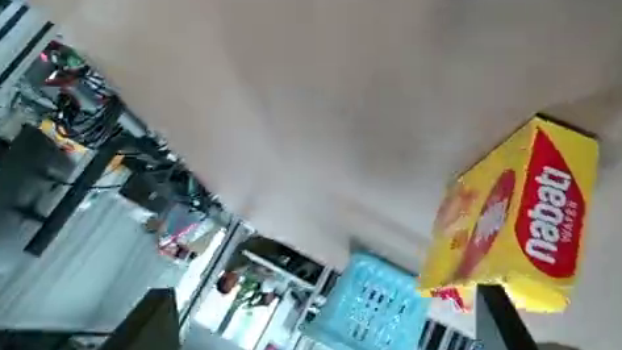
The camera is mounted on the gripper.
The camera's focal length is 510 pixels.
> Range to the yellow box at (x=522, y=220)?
24.7 cm
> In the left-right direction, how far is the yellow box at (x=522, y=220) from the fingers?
8.8 cm to the right
